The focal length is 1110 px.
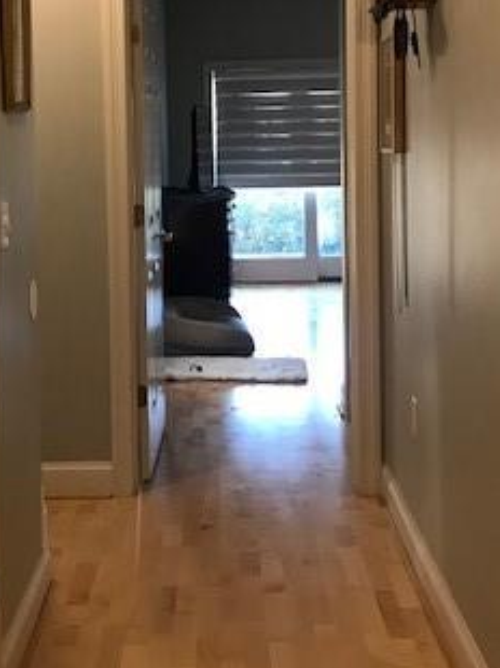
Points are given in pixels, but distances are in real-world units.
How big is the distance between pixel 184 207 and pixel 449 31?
552cm

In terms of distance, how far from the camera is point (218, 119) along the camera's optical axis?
9.19 metres

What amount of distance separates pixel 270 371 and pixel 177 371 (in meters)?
0.52

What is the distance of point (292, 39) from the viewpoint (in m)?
9.01

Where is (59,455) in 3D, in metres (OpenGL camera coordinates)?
(-0.72, -0.46, -4.23)

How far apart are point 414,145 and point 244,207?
6.35m

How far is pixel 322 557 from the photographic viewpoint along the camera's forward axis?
370 cm

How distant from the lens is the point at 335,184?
9.47 m

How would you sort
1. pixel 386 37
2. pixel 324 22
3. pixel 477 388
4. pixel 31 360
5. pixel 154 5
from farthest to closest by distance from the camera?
pixel 324 22 > pixel 154 5 > pixel 386 37 > pixel 31 360 > pixel 477 388

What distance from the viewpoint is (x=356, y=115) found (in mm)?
4037

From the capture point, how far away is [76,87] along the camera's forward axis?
3982mm

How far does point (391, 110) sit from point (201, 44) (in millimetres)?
5708

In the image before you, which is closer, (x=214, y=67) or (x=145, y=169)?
(x=145, y=169)

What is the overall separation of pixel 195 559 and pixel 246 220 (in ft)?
20.4

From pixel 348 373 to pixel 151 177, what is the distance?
1149mm

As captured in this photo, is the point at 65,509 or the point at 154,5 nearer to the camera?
the point at 65,509

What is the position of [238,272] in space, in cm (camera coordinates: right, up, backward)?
(-10, 54, -963)

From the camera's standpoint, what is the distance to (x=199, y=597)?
3.38 metres

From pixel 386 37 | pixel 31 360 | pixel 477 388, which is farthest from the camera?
pixel 386 37

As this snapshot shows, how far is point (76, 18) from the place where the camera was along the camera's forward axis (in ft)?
12.9

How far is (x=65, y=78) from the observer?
3.97m

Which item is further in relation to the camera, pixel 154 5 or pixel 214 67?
pixel 214 67

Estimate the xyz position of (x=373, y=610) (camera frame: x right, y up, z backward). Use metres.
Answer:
(0.35, -0.78, -3.30)
